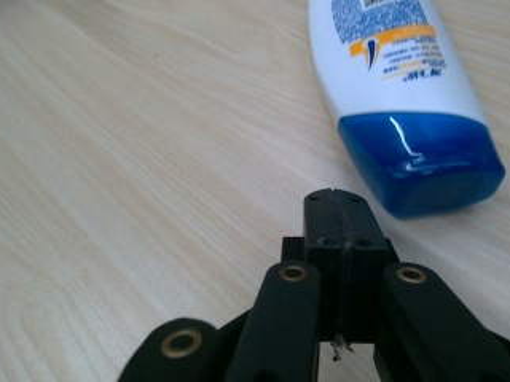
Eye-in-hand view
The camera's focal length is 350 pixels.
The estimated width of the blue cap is 4.6 centimetres.
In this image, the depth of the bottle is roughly 12.6 centimetres.
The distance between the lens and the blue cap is 11.7 centimetres.
